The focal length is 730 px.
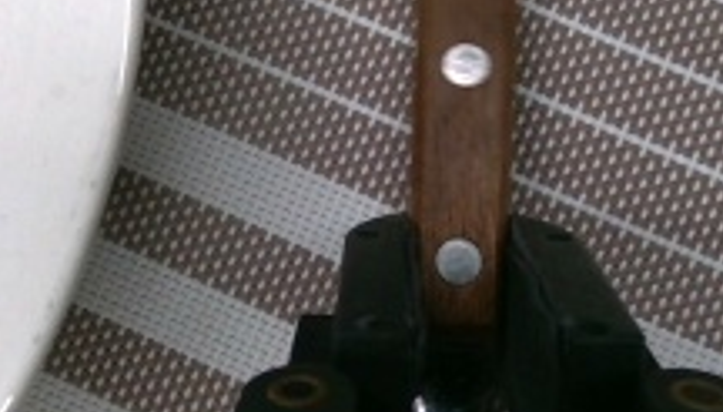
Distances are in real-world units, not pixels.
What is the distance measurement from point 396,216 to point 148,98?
0.047 metres

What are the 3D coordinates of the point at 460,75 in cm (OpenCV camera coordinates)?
(1.2, -1.6, 8.9)

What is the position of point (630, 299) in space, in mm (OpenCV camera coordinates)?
(41, 14, 109)

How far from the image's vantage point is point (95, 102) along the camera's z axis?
79mm

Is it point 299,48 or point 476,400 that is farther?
point 299,48

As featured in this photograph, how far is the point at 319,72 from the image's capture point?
0.116m

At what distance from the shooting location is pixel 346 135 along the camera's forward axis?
0.376 ft

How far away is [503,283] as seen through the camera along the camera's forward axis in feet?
0.302

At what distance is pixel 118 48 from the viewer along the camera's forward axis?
7.8cm

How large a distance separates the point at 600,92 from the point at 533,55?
12 mm

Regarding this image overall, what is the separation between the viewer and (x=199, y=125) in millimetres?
117

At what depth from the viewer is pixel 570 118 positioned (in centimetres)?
11.3

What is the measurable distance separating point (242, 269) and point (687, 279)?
0.069 m

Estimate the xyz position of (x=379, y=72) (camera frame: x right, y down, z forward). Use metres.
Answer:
(0.003, -0.021, 0.115)

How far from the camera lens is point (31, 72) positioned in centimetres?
8.4

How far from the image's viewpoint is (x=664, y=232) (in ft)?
0.360

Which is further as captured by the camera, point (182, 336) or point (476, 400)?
point (182, 336)

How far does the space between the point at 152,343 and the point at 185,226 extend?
1.9 centimetres

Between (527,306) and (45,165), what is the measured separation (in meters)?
0.056

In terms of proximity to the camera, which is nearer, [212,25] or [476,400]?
[476,400]
